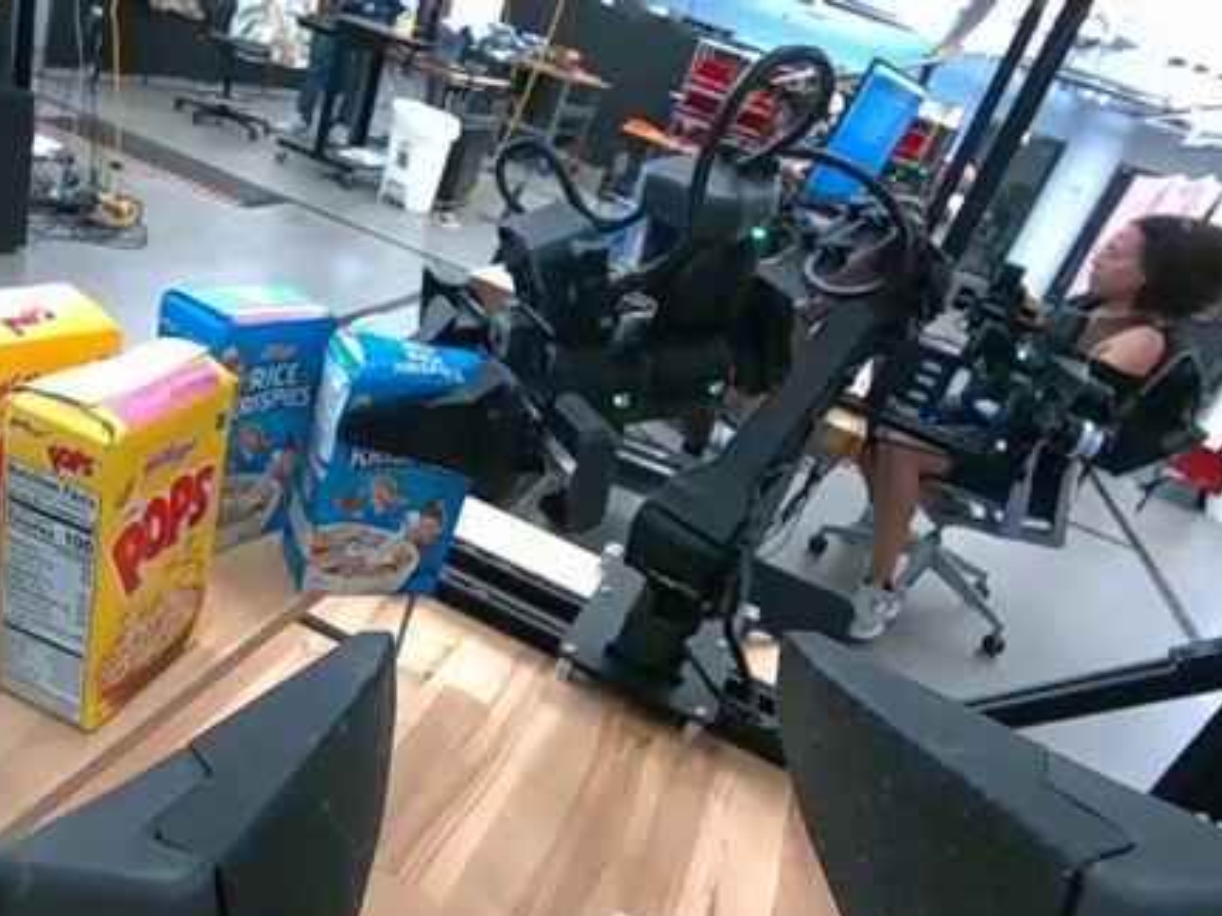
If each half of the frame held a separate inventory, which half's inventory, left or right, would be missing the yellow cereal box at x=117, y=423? Right.
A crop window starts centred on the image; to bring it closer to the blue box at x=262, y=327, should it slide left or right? Left.
